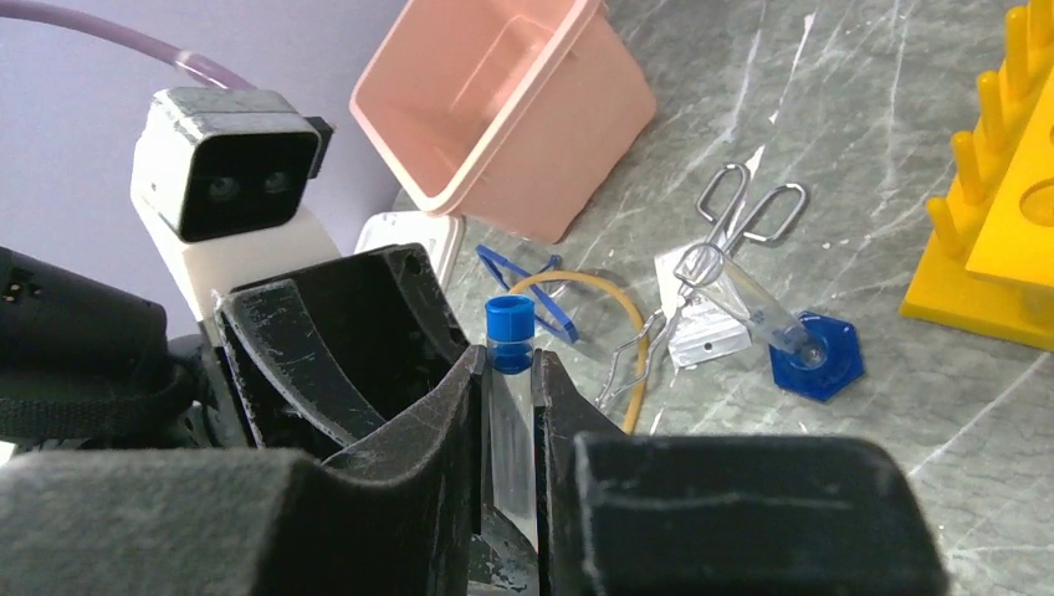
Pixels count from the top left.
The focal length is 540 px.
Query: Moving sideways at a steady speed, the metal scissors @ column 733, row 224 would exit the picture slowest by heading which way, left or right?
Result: left
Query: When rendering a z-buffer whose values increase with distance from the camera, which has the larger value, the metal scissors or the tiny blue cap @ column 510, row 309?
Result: the metal scissors
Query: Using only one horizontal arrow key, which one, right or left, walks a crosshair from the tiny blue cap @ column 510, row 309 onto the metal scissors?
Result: right
